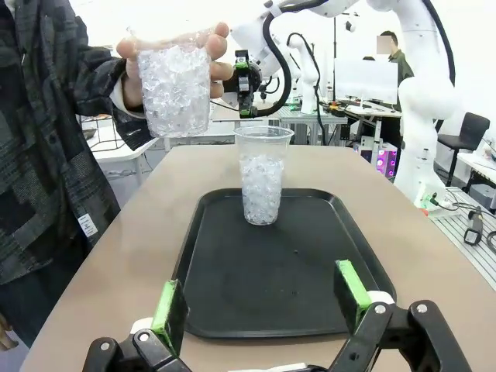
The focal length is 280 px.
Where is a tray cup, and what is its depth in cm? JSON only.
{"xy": [263, 178], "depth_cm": 41.3}
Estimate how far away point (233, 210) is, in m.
0.50
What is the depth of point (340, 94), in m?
2.51
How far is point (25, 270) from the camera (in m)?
0.32
